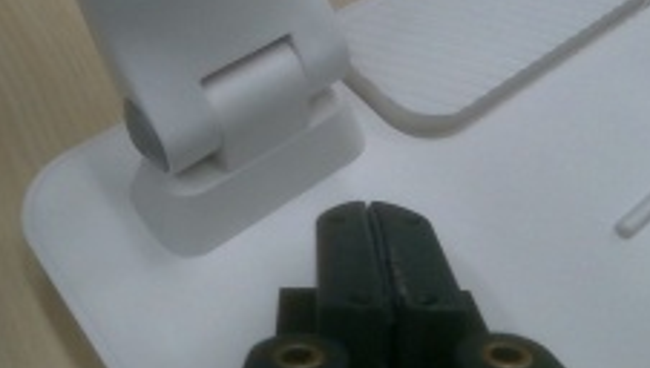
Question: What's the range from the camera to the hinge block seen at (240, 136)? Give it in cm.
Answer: 10.7

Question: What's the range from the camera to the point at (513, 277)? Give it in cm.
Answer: 11.8

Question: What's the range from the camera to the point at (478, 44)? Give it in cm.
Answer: 14.5

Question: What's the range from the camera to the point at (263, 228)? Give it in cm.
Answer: 12.1

